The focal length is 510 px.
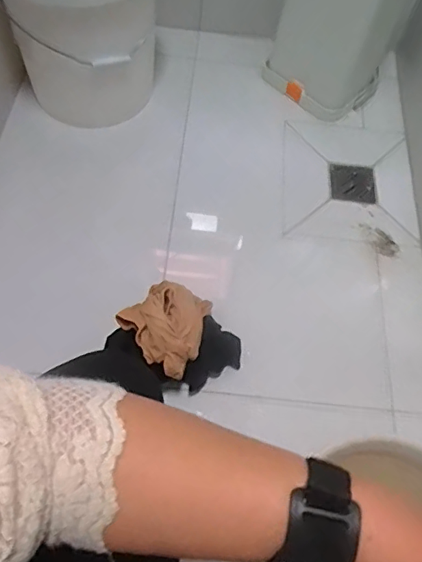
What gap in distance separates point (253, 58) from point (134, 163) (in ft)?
1.532

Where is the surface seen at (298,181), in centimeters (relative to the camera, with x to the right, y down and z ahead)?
(18.3, -20.9, 106.4)

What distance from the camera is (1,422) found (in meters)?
0.233

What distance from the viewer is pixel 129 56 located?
0.927 m

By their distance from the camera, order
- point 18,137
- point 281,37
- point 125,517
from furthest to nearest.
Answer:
point 281,37, point 18,137, point 125,517

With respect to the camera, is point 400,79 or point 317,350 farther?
point 400,79

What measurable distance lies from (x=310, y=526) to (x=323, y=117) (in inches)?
40.85

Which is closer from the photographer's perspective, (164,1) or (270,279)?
(270,279)

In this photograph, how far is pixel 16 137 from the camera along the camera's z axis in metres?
1.001

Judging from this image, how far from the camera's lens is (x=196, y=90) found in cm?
116.6

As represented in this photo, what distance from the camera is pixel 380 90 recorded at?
117.7 cm

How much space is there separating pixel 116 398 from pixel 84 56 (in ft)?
2.570

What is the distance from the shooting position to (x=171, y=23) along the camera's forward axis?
122.0 cm

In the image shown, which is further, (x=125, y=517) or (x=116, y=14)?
(x=116, y=14)

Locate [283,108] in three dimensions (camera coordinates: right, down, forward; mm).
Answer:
(167, -399, 1156)

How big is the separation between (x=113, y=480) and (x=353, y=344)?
738 mm

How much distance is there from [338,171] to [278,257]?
0.857 feet

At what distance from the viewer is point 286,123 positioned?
113.5 centimetres

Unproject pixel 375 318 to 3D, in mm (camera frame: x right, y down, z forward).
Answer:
(299, 67, 949)

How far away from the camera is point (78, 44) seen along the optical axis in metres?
0.878

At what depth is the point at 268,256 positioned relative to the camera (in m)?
0.980

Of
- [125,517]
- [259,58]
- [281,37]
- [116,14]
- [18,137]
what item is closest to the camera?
[125,517]

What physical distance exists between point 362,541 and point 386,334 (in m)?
0.714
